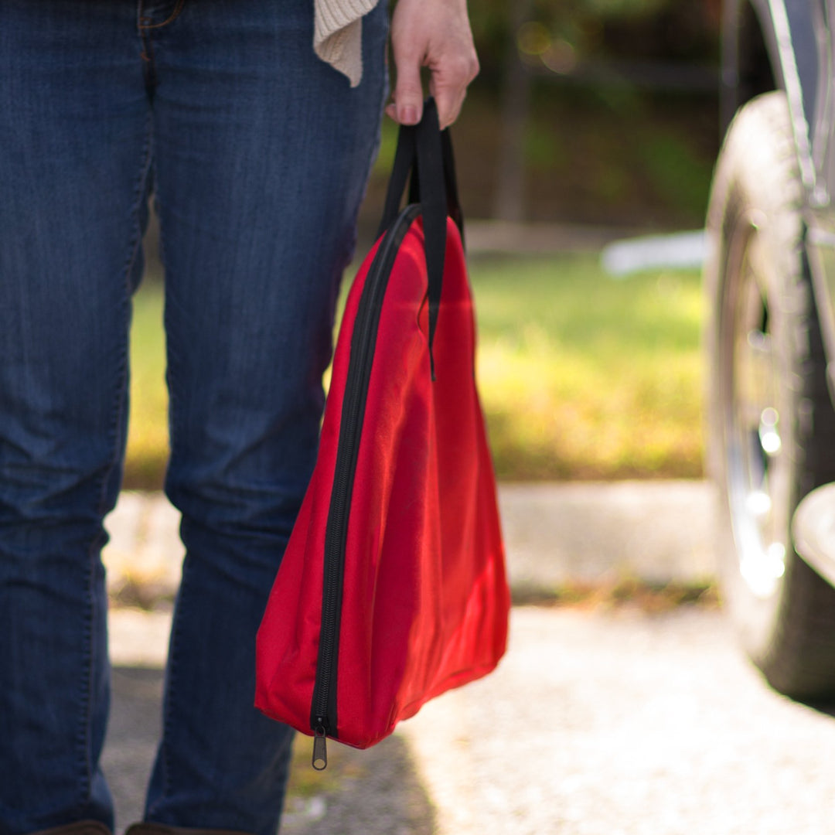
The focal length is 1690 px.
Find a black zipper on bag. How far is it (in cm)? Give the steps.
Pixel: (344, 483)
Edges: (315, 768), (407, 208)
Apparent span = sqrt((407 - 315)^2 + (768 - 208)^2) = 568 px
Actual span ≈ 50.2 cm
Depth = focal length * actual span / apparent span = 1690 * 50.2 / 568 = 149.4 cm
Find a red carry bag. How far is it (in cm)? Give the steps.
Pixel: (396, 490)
Edges: (361, 745), (431, 104)
Apparent span = sqrt((431 - 361)^2 + (745 - 104)^2) = 645 px
Actual span ≈ 58.6 cm
Depth = focal length * actual span / apparent span = 1690 * 58.6 / 645 = 153.5 cm
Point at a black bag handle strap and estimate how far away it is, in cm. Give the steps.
Pixel: (430, 193)
Edges: (425, 103), (432, 378)
Apparent span = sqrt((432 - 425)^2 + (378 - 103)^2) = 275 px
Actual span ≈ 26.4 cm
Depth = focal length * actual span / apparent span = 1690 * 26.4 / 275 = 162.2 cm
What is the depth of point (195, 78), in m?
1.584
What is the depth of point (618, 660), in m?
2.280
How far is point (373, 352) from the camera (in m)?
1.515
